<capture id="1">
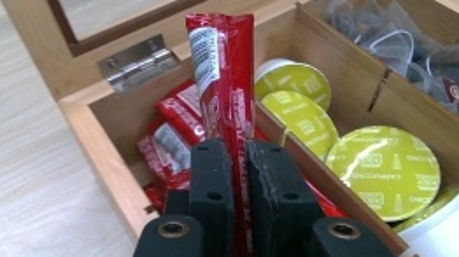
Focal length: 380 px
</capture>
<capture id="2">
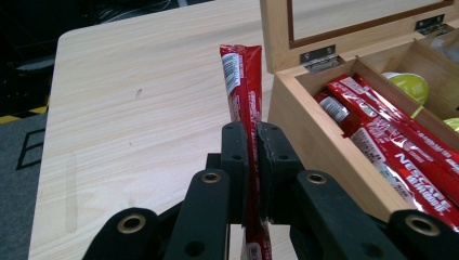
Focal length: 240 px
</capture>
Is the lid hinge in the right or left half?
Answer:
Right.
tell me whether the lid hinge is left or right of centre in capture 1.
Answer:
Left.
